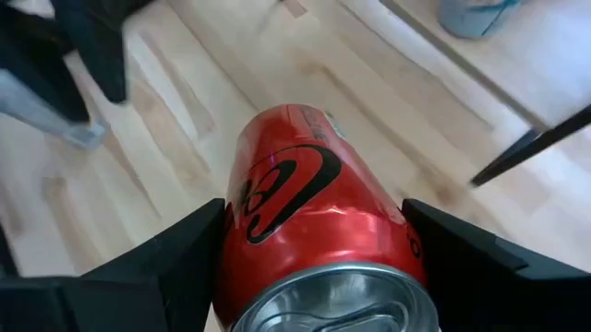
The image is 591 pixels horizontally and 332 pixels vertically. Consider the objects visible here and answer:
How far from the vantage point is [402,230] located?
77mm

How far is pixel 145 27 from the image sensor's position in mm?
505

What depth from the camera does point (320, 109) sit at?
1.366 feet

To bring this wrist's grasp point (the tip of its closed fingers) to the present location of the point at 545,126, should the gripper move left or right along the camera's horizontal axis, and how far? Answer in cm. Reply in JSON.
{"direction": "right", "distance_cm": 18.2}

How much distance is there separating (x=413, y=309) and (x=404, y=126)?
1.145ft

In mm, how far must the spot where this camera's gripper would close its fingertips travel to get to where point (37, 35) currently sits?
161

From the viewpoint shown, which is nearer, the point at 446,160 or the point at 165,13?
the point at 446,160

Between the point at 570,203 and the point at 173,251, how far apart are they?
438 mm

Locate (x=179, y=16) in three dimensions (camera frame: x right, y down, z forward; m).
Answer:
(-0.193, -0.251, 0.504)

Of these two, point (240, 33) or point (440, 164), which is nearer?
point (440, 164)

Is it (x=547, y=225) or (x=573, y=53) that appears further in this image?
(x=547, y=225)

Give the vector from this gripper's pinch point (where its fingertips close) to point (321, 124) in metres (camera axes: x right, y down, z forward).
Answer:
(0.001, -0.035, 0.018)

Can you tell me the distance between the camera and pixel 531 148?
0.822 feet

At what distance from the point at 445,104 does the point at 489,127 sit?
0.199 feet

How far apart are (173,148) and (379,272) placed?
40.5 centimetres

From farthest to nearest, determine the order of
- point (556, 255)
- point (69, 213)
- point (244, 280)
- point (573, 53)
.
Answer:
point (69, 213) > point (556, 255) > point (573, 53) > point (244, 280)

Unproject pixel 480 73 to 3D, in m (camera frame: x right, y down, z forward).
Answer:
(0.156, -0.076, 0.248)

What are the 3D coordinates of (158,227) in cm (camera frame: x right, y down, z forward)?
(-17.5, 8.2, 38.7)

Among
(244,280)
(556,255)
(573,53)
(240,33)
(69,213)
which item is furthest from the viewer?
(240,33)

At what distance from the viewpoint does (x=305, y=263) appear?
0.066m

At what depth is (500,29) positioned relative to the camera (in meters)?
0.257

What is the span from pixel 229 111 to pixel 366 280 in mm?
394

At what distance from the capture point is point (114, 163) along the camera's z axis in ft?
1.395

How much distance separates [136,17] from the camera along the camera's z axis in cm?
51.7

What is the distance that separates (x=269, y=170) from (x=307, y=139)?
2.1 cm

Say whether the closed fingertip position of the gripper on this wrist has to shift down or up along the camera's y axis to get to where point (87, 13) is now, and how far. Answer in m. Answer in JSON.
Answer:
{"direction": "up", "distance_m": 0.080}

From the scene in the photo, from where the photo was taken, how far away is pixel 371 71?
1.400 feet
